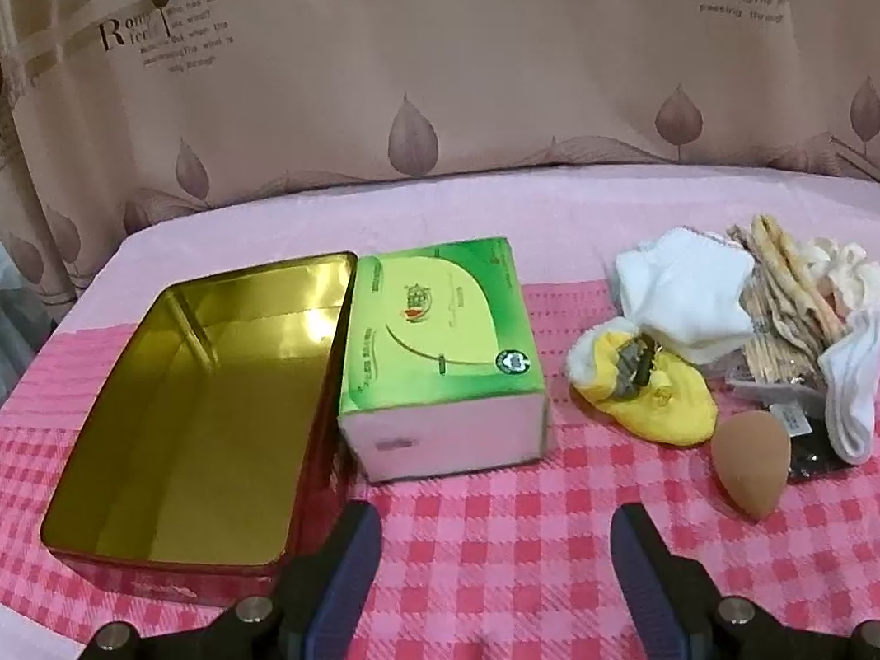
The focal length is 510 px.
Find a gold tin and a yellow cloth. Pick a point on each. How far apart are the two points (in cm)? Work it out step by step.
Gold tin: at (207, 465), depth: about 27.9 cm
Yellow cloth: at (674, 409), depth: about 26.0 cm
Offset across the image: about 28.1 cm
Depth offset = 27.9 - 26.0 = 1.9 cm
Total distance = sqrt(offset across the image^2 + depth offset^2) = sqrt(28.1^2 + 1.9^2) = 28.2 cm
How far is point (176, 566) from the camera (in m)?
0.180
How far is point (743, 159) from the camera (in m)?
0.490
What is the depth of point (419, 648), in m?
0.197
